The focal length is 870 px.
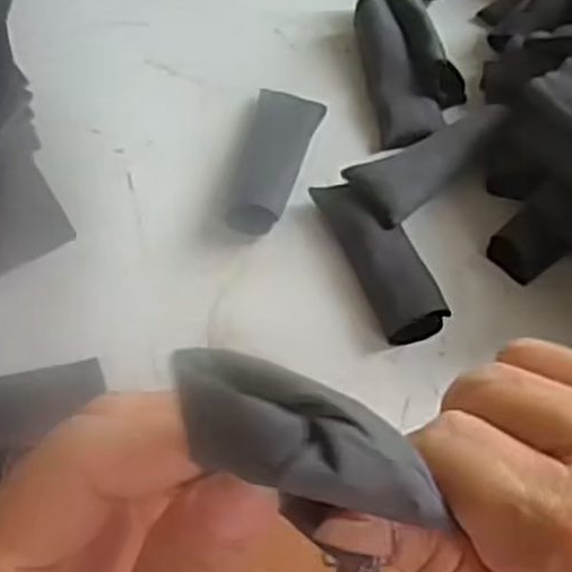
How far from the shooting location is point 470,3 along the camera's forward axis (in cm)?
61.6

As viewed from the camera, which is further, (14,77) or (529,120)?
(14,77)

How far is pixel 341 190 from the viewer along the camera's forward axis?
1.638ft

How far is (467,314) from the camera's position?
1.571 feet

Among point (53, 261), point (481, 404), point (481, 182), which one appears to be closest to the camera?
point (481, 404)

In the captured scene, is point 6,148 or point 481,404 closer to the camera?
point 481,404

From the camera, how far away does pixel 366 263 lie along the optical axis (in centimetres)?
47.6

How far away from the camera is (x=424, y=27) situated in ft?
1.821

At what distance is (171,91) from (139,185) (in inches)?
3.11

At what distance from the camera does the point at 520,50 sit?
543mm

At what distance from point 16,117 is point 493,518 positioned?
43.8 cm

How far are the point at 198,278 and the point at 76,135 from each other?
0.404 feet

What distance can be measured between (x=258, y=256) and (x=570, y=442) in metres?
0.337

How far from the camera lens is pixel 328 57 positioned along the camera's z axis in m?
0.580

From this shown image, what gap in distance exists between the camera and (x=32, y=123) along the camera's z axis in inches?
20.53

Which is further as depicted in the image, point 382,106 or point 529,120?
point 382,106

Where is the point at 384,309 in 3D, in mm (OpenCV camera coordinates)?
(52, 13, 458)

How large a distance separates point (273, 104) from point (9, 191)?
0.169 meters

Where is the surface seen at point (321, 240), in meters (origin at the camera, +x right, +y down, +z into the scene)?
(0.020, -0.026, 0.496)

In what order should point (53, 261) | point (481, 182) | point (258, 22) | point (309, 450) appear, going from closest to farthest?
point (309, 450) < point (53, 261) < point (481, 182) < point (258, 22)

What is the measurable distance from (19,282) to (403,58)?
26.9 cm

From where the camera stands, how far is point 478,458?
16.3 centimetres

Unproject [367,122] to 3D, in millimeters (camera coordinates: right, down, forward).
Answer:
(51, -101, 547)
